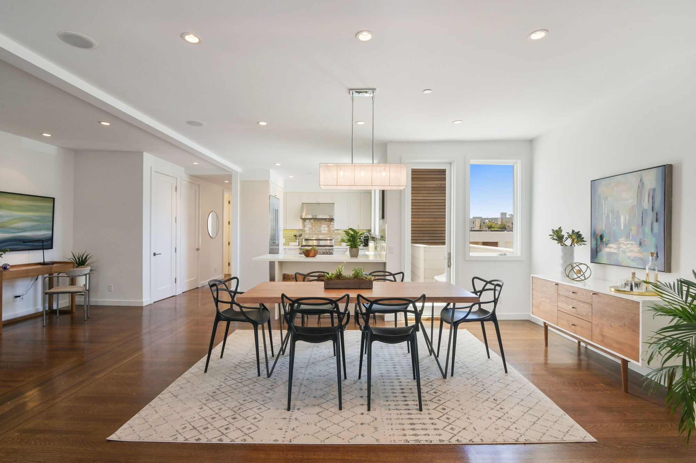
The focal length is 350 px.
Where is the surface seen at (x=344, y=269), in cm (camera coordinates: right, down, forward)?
(-5, 61, 554)

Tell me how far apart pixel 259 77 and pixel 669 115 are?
3.56 m

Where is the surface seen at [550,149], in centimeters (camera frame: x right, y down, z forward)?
(273, -110, 466)

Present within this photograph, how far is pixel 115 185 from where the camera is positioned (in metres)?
5.95

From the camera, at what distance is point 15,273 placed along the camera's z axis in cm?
450

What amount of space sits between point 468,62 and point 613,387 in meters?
2.98

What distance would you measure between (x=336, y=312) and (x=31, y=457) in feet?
6.47

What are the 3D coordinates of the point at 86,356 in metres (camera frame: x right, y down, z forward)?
(-2.71, 1.30, 3.57)

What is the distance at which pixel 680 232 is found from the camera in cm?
284

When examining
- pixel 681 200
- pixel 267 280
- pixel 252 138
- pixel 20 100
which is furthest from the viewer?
pixel 267 280

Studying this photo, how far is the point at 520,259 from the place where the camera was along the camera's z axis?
5.13 meters

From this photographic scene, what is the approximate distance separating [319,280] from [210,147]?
9.87 feet

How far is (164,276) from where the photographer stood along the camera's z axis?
6699mm

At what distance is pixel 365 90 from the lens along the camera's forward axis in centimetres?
335

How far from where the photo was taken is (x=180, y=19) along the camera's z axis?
225cm

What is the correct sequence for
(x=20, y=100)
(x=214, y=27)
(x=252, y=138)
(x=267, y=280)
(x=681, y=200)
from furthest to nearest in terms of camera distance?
(x=267, y=280)
(x=252, y=138)
(x=20, y=100)
(x=681, y=200)
(x=214, y=27)

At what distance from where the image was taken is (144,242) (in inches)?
235

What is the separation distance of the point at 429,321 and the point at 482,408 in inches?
101

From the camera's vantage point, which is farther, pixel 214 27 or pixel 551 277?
pixel 551 277

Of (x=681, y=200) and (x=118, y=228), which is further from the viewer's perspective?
(x=118, y=228)

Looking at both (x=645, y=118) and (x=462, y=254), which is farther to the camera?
(x=462, y=254)

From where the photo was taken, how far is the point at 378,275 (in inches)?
167

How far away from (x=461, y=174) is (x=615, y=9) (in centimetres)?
306
